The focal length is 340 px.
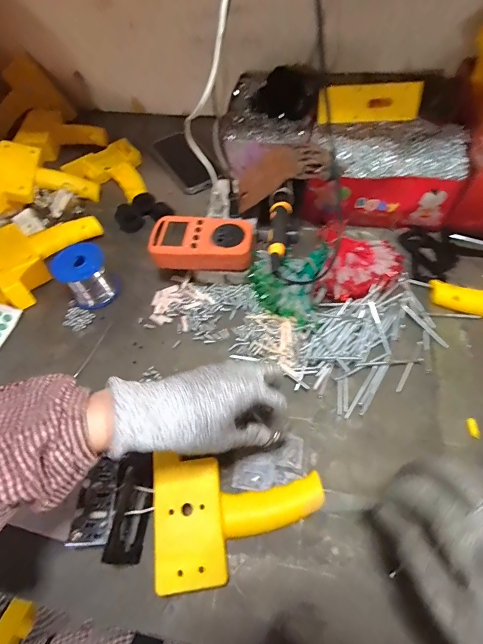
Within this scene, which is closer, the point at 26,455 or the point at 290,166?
the point at 26,455

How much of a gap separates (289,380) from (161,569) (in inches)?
8.33

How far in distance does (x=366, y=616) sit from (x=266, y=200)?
452 millimetres

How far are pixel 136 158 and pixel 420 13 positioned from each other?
48.1 cm

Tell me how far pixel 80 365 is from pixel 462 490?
1.293 ft

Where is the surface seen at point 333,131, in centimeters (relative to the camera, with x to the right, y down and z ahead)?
(13.5, -27.8, 49.0)

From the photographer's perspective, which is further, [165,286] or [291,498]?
[165,286]

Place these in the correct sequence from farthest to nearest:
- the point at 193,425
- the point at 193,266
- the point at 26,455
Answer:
1. the point at 193,266
2. the point at 193,425
3. the point at 26,455

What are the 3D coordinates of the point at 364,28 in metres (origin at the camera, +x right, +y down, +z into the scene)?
(0.187, -0.447, 0.512)

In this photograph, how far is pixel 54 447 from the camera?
0.215 meters

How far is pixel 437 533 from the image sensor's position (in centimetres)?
20.4

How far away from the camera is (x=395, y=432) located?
1.151ft

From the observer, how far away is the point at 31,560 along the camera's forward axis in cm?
29.5

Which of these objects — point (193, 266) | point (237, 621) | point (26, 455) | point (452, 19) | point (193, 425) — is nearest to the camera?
point (26, 455)

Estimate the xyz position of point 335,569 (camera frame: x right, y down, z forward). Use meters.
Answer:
(0.083, 0.217, 0.295)

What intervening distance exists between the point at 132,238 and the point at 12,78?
16.03 inches

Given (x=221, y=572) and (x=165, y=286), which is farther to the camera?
(x=165, y=286)

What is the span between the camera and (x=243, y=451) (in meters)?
0.345

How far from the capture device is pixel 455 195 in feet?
1.436

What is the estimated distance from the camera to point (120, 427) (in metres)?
0.229

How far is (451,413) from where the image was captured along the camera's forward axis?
0.355 metres

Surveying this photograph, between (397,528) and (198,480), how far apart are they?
168 millimetres

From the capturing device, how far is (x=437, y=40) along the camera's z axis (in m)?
0.498
